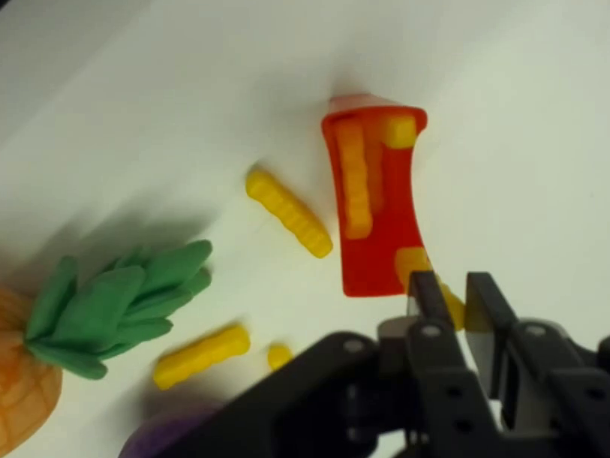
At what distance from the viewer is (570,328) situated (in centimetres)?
31.4

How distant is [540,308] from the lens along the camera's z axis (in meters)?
0.31

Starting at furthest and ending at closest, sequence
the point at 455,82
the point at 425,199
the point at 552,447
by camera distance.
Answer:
the point at 425,199 → the point at 455,82 → the point at 552,447

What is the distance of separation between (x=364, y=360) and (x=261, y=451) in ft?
0.11

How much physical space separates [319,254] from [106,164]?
106 mm

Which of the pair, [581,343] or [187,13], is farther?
[581,343]

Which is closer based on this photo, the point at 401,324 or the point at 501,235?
the point at 401,324

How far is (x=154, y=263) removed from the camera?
244mm

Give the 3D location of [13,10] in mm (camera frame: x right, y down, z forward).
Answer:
(-117, -87, 233)

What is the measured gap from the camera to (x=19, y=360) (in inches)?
9.06

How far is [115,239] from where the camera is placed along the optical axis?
272 millimetres

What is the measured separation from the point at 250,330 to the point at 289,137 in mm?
107

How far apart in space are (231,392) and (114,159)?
0.14 meters

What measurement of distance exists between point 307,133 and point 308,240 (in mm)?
51

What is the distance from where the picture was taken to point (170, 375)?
28.9cm

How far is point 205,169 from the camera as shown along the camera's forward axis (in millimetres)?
262

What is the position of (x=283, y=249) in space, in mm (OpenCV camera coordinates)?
(-10, 11, 281)

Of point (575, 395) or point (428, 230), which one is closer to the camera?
point (575, 395)

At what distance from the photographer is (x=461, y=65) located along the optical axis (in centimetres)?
25.2

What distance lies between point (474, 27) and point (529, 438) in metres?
0.20

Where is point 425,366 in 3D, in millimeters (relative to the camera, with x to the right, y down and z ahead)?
(25, 28, 110)

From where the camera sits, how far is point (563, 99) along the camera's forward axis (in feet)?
0.86

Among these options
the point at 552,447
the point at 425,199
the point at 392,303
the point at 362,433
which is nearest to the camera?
the point at 552,447
